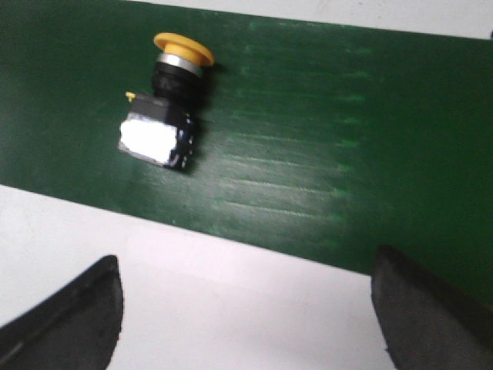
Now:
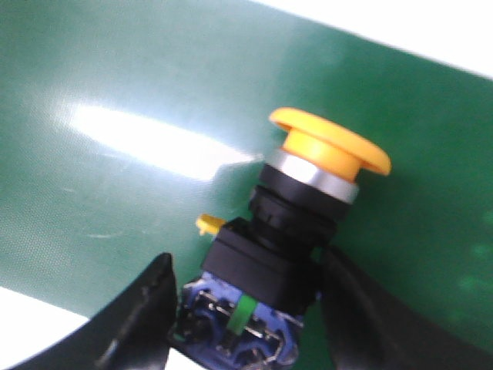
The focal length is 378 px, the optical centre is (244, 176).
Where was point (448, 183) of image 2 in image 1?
[417, 108]
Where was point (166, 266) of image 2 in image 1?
on the gripper
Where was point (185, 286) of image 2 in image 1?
moved
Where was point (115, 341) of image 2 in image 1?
on the gripper
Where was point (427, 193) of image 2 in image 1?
[403, 117]
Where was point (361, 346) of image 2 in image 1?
on the gripper
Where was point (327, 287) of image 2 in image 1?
on the gripper
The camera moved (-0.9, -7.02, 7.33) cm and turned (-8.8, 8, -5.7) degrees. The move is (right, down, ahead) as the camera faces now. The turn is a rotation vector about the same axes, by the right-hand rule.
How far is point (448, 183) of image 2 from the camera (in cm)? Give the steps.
Same point in image 1: (417, 108)
Lens distortion: small
Without the rotation = (417, 108) rotated by (8.8, -8, 5.7) degrees = (370, 66)
Disparity in y = 66 - 183 = -117 px
Pixels from centre = 66 - 176 = -110 px
Depth = (focal length · move down - pixels from centre · move ahead) / disparity = (378 · (-7.02) - (-110) · 7.33) / (-117) = (-2653.56 - (-806.3)) / (-117) = -1847.26 / (-117) = 15.8 cm
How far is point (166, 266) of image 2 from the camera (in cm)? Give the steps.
Same point in image 1: it moves with the camera, so can't triangulate
Estimated depth ≈ 10.2 cm
